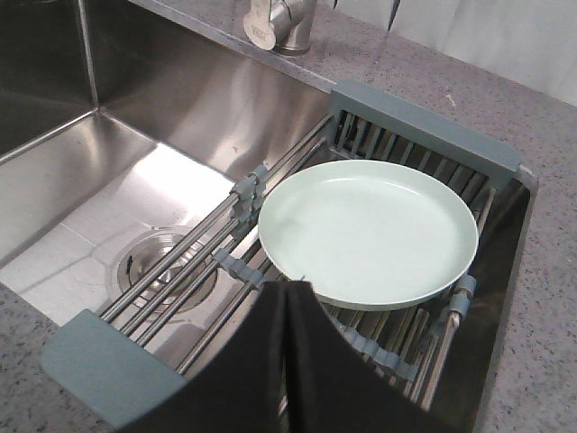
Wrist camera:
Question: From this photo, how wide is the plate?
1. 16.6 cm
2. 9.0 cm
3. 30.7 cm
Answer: 1

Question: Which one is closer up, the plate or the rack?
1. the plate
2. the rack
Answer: 2

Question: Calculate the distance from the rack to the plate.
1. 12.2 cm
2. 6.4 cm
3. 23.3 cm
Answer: 3

